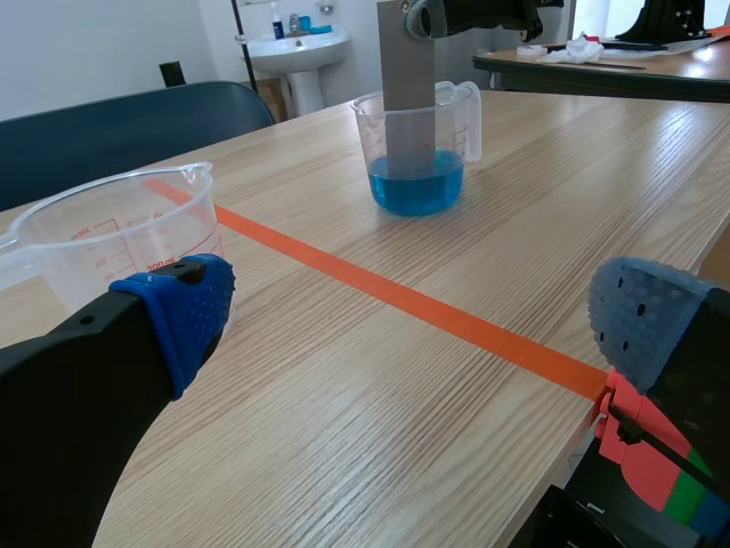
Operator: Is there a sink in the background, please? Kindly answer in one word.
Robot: Yes
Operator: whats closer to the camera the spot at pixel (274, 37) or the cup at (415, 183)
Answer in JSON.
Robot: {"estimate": "cup at (415, 183)"}
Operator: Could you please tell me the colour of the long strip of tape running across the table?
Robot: The strip of tape is orange.
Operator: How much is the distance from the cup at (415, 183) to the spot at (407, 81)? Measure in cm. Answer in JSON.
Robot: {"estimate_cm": 7.4}
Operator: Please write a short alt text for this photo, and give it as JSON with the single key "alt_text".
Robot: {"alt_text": "Gripper fingers over a wood-grain table with clear measuring jugs and a strip of tape, with a sink in the background."}
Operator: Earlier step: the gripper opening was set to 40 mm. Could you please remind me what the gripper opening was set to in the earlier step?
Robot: The gripper opening was set to 40 mm.
